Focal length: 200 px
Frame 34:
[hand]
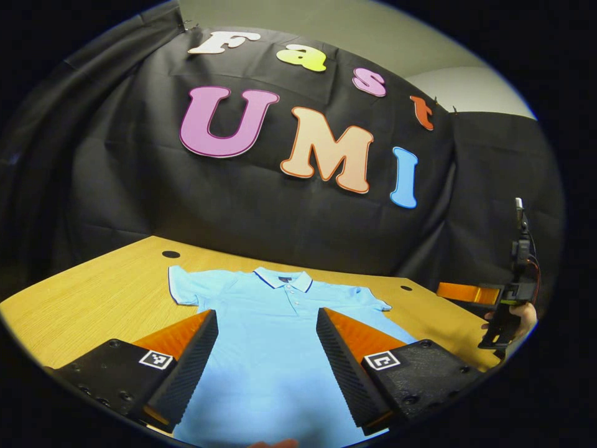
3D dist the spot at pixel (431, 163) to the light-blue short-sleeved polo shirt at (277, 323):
97.4 cm
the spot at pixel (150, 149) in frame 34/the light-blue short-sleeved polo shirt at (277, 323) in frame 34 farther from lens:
The spot at pixel (150, 149) in frame 34
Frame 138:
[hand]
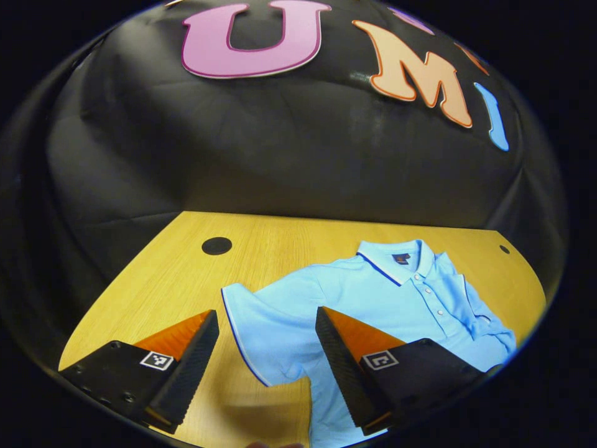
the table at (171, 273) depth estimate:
22.9 cm
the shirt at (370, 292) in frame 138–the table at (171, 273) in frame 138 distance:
28.5 cm
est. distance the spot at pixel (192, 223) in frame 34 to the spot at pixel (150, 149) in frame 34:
33.6 cm
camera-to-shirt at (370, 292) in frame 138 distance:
25.7 cm
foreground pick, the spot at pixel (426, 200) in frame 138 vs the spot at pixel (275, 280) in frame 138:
The spot at pixel (275, 280) in frame 138
